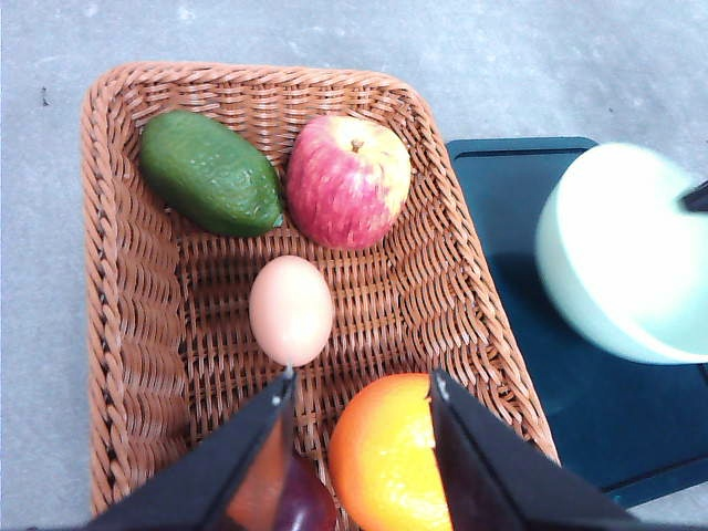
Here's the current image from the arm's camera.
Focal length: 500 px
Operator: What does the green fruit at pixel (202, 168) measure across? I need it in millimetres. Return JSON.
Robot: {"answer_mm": 52}
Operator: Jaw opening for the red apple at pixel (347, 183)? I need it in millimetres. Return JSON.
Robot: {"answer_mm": 67}
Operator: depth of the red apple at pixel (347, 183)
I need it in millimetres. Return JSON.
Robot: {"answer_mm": 261}
